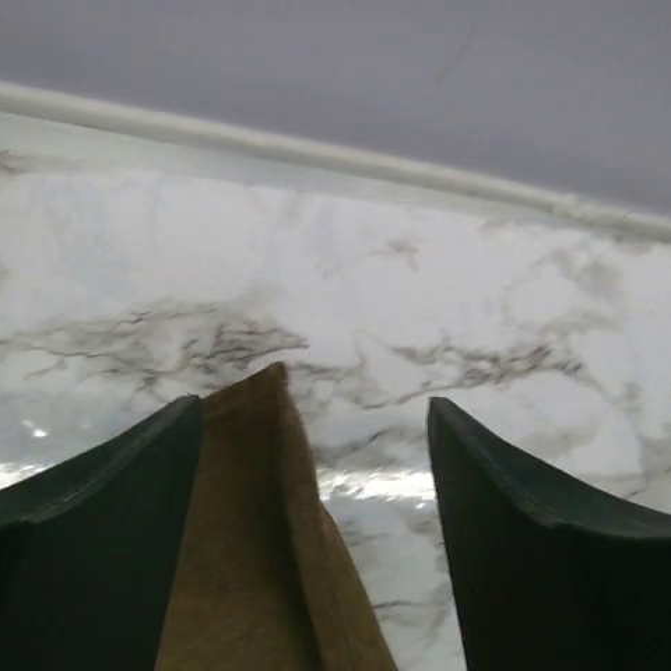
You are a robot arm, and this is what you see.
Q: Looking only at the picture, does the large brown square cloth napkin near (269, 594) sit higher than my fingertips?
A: no
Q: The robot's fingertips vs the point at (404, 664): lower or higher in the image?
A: higher
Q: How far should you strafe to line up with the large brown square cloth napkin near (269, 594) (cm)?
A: 2.0cm to the left
